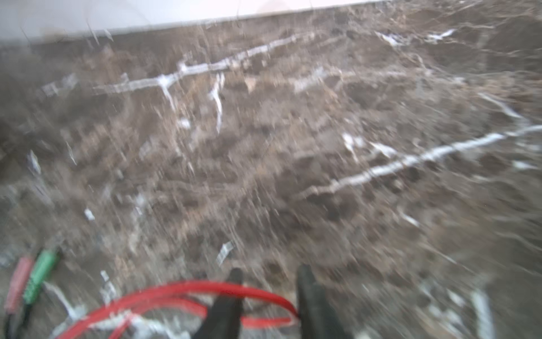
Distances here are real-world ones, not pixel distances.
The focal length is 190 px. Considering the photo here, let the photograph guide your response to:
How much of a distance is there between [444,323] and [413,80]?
0.603ft

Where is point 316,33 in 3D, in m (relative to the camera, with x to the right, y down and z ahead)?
(0.053, -0.145, 0.219)

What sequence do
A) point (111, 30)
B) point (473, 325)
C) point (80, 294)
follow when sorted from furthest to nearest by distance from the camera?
point (111, 30) → point (80, 294) → point (473, 325)

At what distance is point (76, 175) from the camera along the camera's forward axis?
0.192 metres

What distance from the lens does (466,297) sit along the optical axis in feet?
0.400

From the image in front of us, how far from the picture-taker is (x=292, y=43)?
218 millimetres

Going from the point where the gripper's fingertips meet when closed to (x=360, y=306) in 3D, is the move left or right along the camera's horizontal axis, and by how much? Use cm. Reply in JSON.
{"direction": "right", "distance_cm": 6.2}

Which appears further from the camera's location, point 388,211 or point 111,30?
point 111,30

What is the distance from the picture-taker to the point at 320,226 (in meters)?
0.148

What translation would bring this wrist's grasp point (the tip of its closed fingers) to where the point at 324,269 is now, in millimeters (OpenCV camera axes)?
(40, 18, 43)

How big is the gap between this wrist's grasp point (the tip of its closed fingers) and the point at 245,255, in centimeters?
5.7

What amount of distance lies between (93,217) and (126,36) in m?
0.232

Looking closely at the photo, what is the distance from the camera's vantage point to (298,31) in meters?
0.224

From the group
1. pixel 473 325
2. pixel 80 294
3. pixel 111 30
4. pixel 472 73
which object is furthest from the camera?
pixel 111 30

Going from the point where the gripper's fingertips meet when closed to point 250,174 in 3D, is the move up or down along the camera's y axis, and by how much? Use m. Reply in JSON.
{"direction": "up", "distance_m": 0.045}

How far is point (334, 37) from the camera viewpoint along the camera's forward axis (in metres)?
0.213

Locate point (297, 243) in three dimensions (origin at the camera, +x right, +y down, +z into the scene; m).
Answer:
(0.021, 0.055, 0.145)

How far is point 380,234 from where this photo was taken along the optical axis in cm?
14.1

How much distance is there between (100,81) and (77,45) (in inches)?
3.61

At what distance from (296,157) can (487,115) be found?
0.165 meters

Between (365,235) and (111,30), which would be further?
(111,30)

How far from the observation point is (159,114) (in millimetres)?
206

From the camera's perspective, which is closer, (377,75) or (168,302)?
(168,302)

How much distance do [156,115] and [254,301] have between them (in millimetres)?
195

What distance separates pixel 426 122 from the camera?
0.166 meters

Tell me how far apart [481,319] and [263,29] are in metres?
0.305

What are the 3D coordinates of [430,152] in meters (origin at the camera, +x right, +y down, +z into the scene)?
(0.132, -0.011, 0.156)
